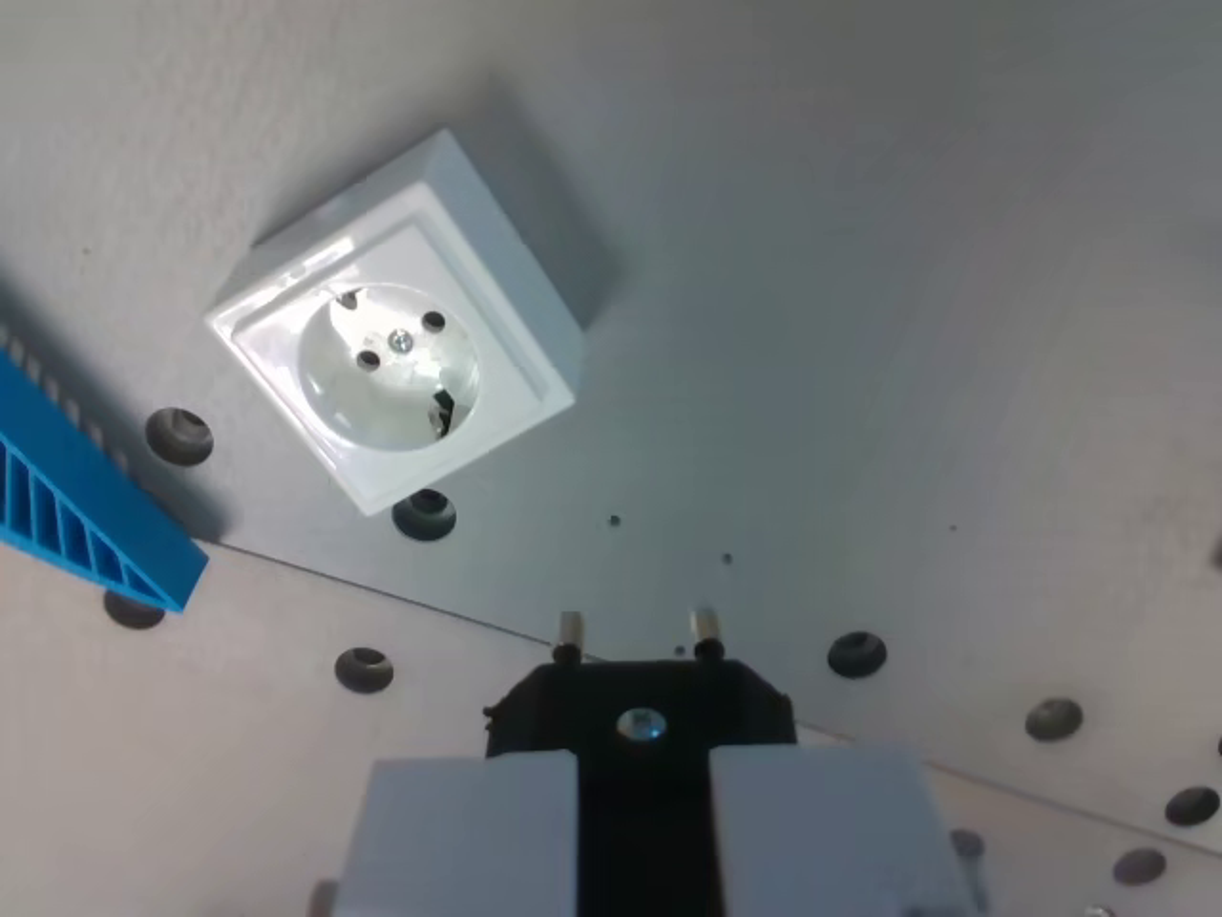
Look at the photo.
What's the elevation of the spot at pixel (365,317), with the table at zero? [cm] Measured up from the table, the spot at pixel (365,317) is at 3.3 cm.
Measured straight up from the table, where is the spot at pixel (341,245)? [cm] The spot at pixel (341,245) is 4.5 cm above the table.
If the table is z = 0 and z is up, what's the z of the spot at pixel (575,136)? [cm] Relative to the table, the height of the spot at pixel (575,136) is 0.0 cm.
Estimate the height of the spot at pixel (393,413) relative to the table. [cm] Relative to the table, the height of the spot at pixel (393,413) is 3.9 cm.
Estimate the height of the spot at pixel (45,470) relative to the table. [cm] The spot at pixel (45,470) is 3.2 cm above the table.
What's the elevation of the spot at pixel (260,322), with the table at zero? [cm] Measured up from the table, the spot at pixel (260,322) is at 4.8 cm.
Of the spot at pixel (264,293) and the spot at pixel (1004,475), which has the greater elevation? The one that's higher is the spot at pixel (264,293).
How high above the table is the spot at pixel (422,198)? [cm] Measured up from the table, the spot at pixel (422,198) is at 4.5 cm.
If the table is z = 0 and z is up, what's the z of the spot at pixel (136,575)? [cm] Measured up from the table, the spot at pixel (136,575) is at 2.8 cm.
